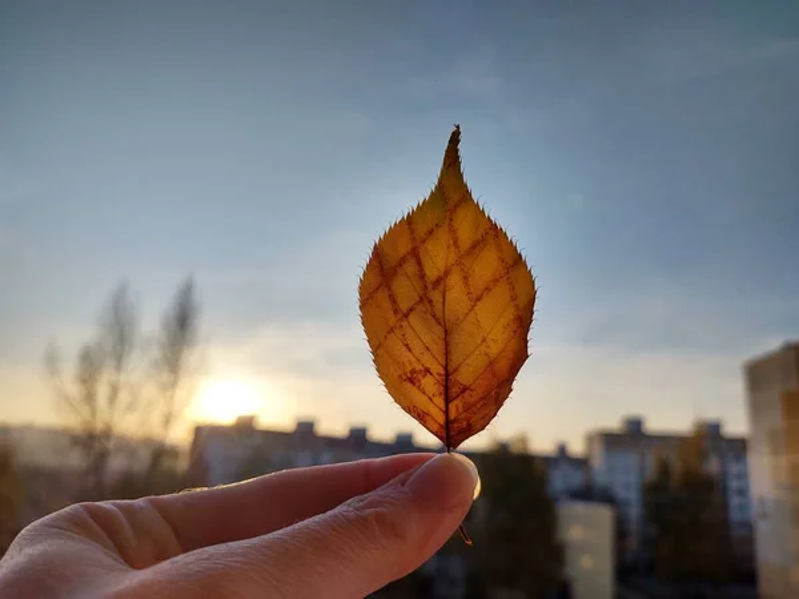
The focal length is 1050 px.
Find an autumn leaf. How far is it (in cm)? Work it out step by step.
Position in the image: (446, 309)
Edges: (452, 133), (452, 447)
Size in the image = 447 − 133 = 314 px
Physical size ≈ 8.0 cm
Distance from the camera = focal length × physical size ÷ size in the image = 1050 × 8.0 ÷ 314 = 26.8 cm
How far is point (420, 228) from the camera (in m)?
0.27
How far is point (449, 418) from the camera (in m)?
0.27
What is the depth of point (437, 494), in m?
0.27
